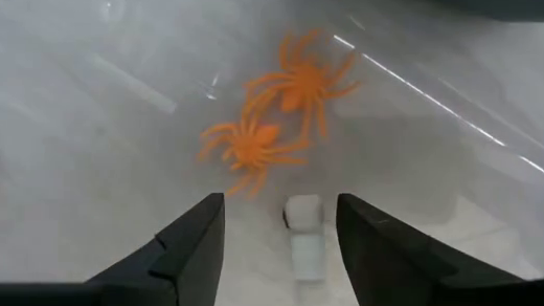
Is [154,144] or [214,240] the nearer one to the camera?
[214,240]

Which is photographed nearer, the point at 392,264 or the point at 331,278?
the point at 392,264

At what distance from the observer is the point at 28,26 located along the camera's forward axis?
0.104 meters

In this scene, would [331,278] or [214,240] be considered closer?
[214,240]

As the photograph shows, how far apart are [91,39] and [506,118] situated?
0.433 ft

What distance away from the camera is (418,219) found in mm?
115

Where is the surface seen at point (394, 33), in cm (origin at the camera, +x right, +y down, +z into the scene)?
(3.6, -3.6, 10.3)

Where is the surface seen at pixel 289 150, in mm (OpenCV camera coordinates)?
(5, -1, 110)

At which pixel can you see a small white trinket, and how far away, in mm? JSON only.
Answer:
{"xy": [304, 235], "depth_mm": 117}

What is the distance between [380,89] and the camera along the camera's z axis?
0.106 m

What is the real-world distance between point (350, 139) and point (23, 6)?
112mm

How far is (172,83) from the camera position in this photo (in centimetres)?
10.7

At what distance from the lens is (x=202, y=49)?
105 millimetres

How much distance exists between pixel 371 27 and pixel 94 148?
0.097 meters

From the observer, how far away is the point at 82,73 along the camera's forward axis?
0.107m

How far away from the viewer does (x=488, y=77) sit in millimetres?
105

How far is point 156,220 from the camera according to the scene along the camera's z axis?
11.7 cm

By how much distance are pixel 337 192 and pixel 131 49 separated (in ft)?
0.264
